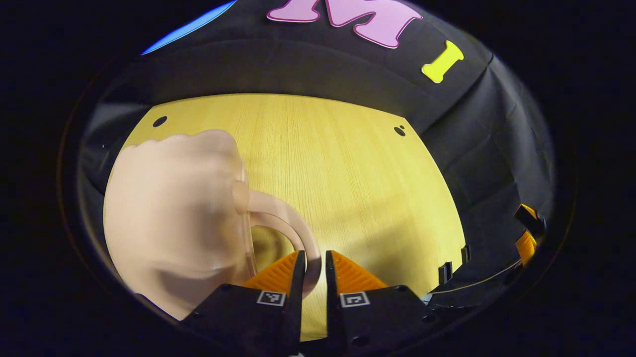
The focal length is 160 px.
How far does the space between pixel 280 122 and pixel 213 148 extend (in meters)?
0.28

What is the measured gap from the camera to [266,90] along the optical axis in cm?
41.5

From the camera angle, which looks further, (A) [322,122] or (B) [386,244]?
(A) [322,122]

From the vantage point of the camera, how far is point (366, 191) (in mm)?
360

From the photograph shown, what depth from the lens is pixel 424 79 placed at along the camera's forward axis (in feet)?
1.20

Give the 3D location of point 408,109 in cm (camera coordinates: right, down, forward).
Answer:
(39.2, -36.9, 57.7)

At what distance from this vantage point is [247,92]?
1.312 feet

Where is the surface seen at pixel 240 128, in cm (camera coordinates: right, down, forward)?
(-19.9, -15.0, 33.8)

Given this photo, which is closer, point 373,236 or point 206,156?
point 206,156

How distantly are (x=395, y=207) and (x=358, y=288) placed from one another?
0.33m

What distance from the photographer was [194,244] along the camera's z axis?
0.321 ft

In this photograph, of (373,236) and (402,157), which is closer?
(373,236)

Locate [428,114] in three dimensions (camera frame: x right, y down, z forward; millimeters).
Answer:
(534, -384, 599)

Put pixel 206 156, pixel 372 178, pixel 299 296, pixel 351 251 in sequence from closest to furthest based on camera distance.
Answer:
pixel 299 296
pixel 206 156
pixel 351 251
pixel 372 178

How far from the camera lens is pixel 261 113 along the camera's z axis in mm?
380

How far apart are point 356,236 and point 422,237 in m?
0.21

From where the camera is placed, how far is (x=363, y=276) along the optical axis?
3.69 inches

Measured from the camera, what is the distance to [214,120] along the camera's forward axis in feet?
1.06

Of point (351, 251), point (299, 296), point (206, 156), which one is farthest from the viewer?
point (351, 251)

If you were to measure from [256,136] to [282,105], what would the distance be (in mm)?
164

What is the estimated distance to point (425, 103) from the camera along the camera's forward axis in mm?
519

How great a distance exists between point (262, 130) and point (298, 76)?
0.762ft

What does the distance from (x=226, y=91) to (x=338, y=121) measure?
1.258 ft
